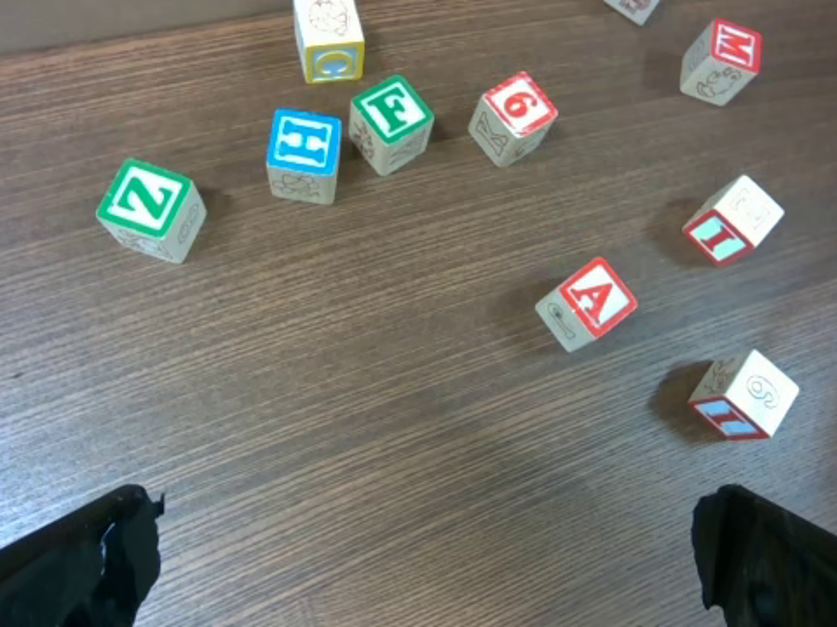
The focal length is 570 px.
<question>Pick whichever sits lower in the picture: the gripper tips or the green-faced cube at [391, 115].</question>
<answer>The gripper tips.</answer>
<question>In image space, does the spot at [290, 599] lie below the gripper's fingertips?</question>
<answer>Yes.</answer>
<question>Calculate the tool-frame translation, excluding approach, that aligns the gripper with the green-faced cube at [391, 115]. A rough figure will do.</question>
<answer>Left: 21 millimeters, up: 39 millimeters.</answer>
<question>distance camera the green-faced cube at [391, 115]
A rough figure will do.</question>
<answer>~267 millimeters.</answer>
